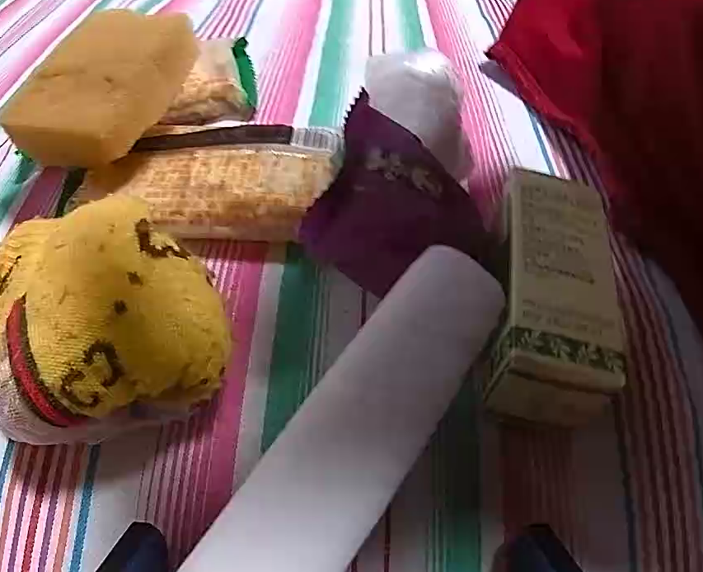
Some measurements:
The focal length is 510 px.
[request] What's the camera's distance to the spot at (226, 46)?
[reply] 23.4 cm
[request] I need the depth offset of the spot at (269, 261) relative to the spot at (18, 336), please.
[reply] 6.1 cm
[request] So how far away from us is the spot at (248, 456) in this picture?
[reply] 12.7 cm
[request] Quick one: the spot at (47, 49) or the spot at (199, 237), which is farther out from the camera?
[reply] the spot at (47, 49)
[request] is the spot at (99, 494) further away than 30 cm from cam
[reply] nope
